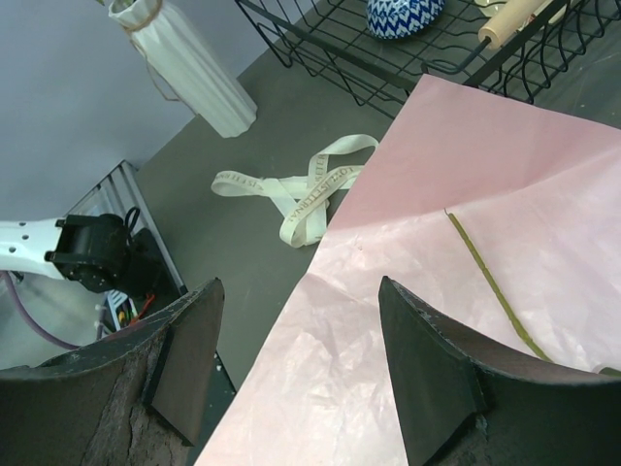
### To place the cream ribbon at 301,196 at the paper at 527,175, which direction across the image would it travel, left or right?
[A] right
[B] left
A

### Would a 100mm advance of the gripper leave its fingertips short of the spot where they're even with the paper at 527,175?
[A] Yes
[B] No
A

